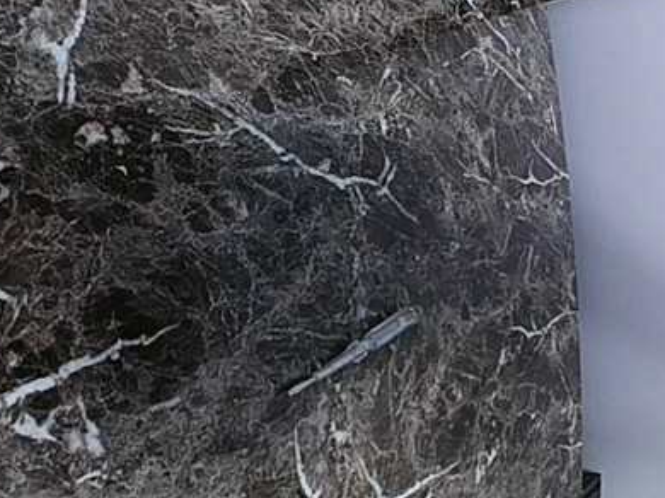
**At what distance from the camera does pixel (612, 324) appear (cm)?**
71.6

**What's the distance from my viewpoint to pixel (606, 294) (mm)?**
729

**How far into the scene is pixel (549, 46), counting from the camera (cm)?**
71.6

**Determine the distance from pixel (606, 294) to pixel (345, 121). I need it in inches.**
20.4

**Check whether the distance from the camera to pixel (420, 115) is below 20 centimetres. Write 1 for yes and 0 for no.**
0

